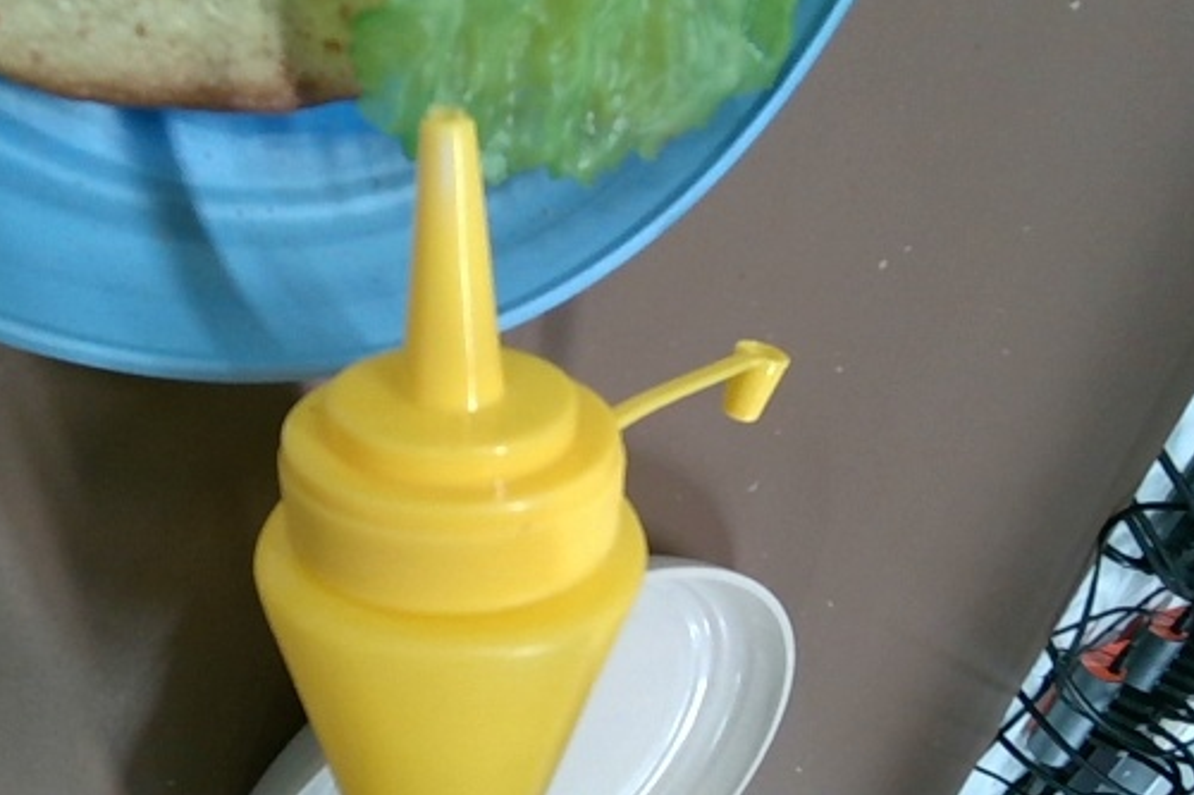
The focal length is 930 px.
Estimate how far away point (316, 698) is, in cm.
10.1
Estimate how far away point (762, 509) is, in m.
0.287
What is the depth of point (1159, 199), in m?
0.317
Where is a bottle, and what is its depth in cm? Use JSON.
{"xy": [454, 555], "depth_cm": 9.2}
